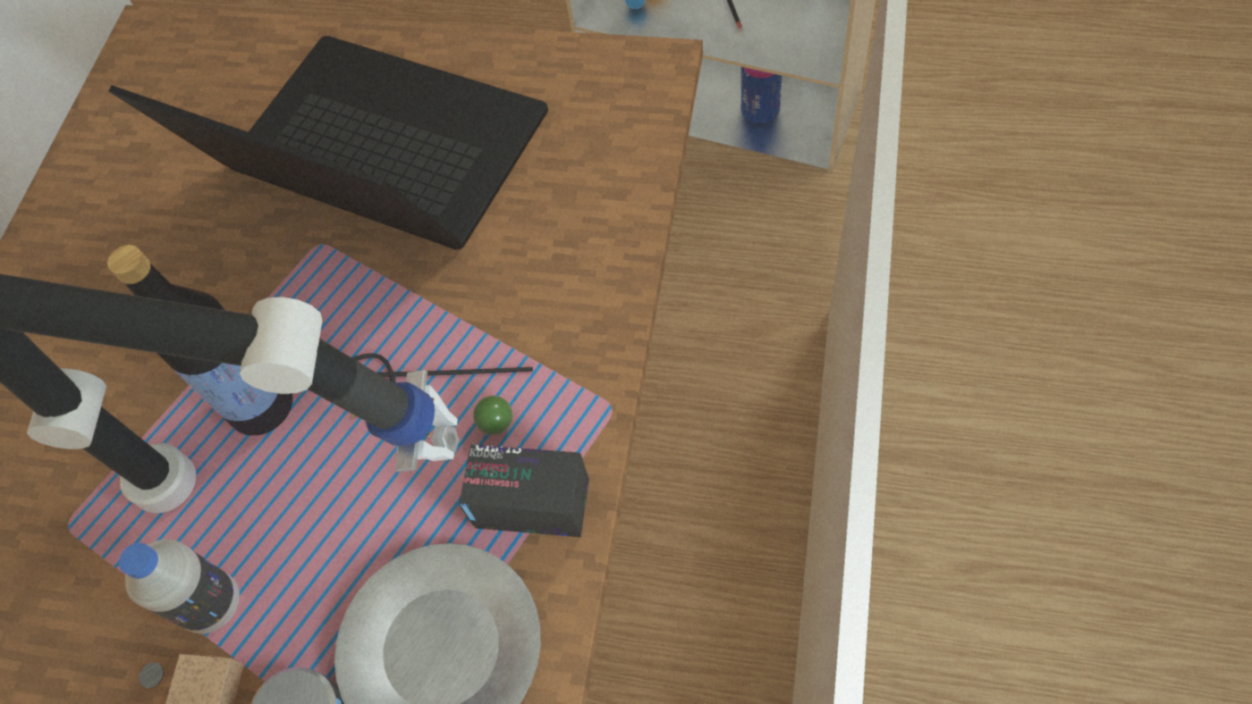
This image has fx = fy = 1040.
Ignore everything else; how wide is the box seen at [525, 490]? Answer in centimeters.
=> It's about 12.3 cm across.
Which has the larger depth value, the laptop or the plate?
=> The laptop is deeper.
